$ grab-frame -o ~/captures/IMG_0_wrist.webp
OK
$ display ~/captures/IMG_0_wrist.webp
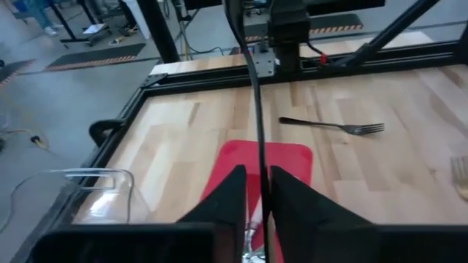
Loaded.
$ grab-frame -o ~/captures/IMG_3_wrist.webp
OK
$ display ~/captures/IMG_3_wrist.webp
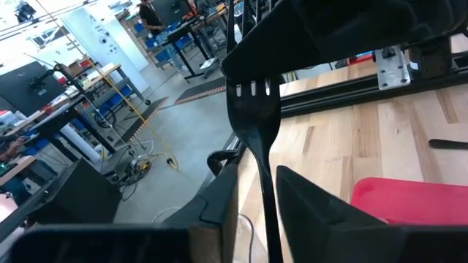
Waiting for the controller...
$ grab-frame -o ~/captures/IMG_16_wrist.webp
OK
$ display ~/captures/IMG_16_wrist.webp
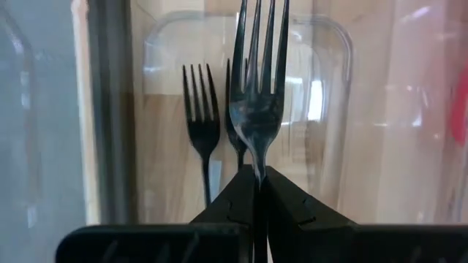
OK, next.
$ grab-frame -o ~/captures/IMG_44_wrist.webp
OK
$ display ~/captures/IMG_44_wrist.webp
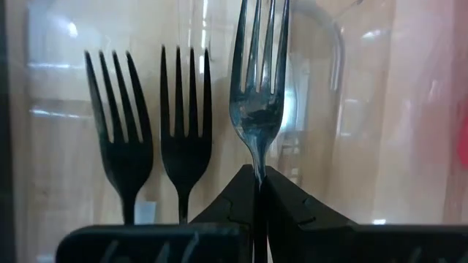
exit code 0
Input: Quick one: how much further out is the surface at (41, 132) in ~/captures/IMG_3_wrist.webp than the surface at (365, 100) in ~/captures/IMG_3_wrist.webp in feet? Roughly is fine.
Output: By about 7 feet.
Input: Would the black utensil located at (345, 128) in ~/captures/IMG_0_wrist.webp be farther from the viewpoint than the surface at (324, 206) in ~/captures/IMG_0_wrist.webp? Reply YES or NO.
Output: YES
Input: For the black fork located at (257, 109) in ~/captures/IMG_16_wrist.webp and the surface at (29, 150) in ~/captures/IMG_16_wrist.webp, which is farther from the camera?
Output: The surface at (29, 150) in ~/captures/IMG_16_wrist.webp is more distant.
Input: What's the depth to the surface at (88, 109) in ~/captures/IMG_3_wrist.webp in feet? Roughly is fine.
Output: Roughly 11 feet.
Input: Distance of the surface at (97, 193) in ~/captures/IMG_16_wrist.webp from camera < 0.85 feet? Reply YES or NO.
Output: YES
